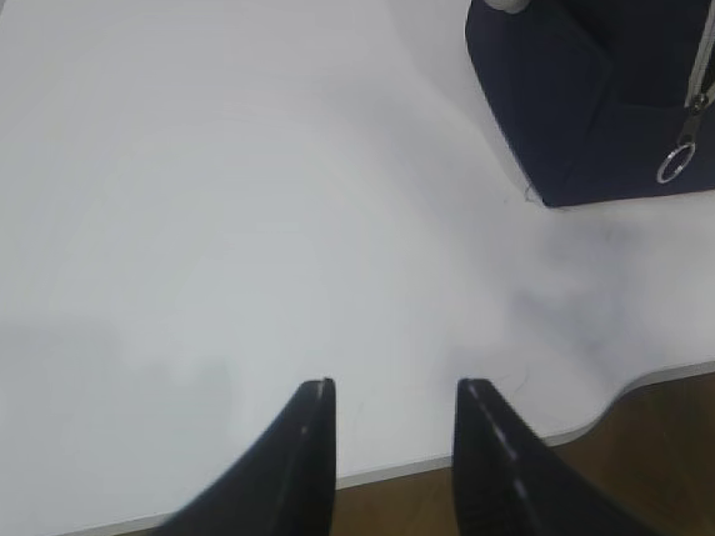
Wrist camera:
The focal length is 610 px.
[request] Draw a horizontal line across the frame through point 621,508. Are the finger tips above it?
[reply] yes
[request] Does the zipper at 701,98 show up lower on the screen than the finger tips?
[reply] no
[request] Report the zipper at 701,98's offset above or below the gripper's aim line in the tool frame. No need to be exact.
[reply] 3 centimetres up
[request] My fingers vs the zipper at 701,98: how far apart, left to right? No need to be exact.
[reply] 19 centimetres right
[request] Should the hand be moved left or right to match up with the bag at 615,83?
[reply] right
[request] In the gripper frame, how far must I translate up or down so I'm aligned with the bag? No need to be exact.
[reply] 4 centimetres up
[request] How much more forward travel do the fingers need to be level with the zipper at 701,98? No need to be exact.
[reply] 30 centimetres
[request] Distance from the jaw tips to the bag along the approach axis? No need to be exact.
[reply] 29 centimetres
